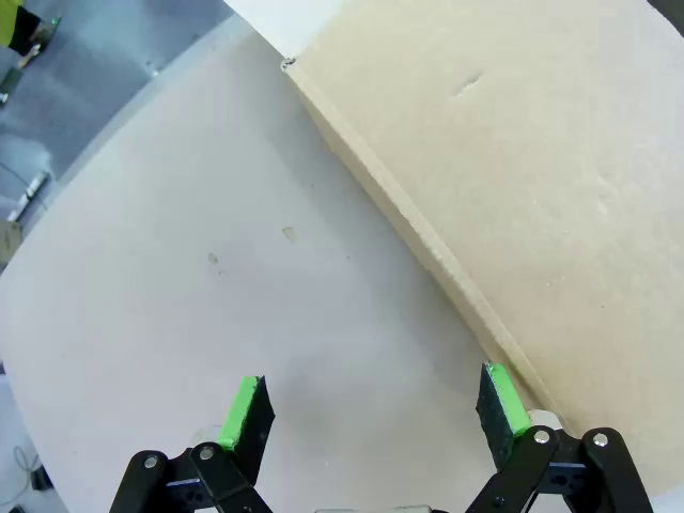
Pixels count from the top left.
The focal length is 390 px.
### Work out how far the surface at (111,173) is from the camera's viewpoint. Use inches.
About 11.7 inches.

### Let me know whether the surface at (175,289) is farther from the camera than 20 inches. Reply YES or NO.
NO.

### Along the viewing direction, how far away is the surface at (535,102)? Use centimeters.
About 13.2 centimeters.

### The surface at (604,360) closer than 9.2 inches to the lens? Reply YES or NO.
YES.

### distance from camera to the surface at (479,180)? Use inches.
About 5.3 inches.

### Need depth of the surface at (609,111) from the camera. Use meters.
About 0.124 meters.

